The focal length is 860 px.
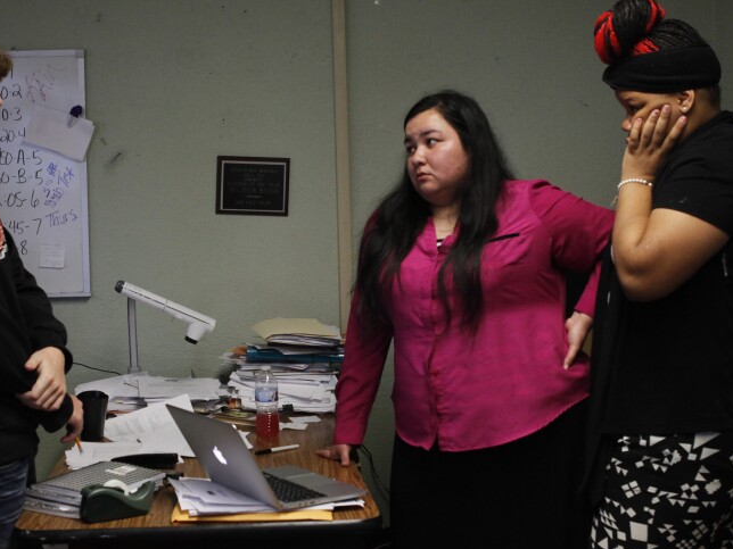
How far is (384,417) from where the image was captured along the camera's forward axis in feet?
10.0

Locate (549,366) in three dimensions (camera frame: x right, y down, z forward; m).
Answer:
(0.39, 0.20, 1.87)

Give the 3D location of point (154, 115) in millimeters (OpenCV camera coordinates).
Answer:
(-735, -552, 2932)

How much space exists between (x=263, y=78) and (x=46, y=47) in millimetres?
747

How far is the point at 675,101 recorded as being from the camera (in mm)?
1408

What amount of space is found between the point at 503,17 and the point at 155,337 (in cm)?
166

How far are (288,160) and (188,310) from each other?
0.70 metres

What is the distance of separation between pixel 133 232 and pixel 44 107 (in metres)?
0.52

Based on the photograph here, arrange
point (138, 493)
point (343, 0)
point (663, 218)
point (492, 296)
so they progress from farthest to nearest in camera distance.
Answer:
point (343, 0), point (492, 296), point (138, 493), point (663, 218)

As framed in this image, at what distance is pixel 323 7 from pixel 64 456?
1.77 metres

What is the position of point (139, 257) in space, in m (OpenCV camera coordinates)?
(-0.79, -0.06, 2.95)

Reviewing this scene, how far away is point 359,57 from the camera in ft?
9.77

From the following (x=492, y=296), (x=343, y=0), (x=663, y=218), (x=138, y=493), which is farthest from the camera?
(x=343, y=0)

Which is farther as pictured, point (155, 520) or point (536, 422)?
point (536, 422)

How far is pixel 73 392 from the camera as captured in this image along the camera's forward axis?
113 inches

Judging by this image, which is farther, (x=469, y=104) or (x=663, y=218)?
(x=469, y=104)

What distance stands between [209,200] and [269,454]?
1222 mm

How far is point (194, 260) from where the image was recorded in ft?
9.76

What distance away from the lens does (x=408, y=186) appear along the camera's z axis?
207 cm

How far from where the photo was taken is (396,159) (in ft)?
9.85

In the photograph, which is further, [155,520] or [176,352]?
[176,352]

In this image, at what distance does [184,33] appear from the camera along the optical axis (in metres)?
2.92

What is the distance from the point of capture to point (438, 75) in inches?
118
